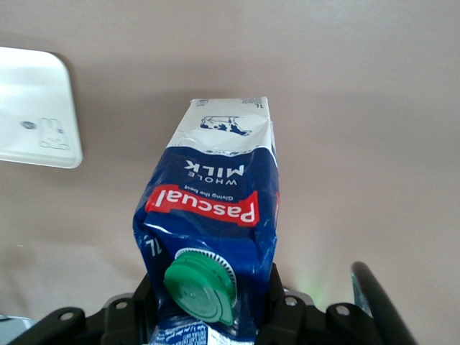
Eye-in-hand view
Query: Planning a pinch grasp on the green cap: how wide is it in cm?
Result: ~3.1 centimetres.
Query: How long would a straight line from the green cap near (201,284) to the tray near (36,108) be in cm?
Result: ~56.3 centimetres.
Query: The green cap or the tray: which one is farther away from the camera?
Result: The tray.
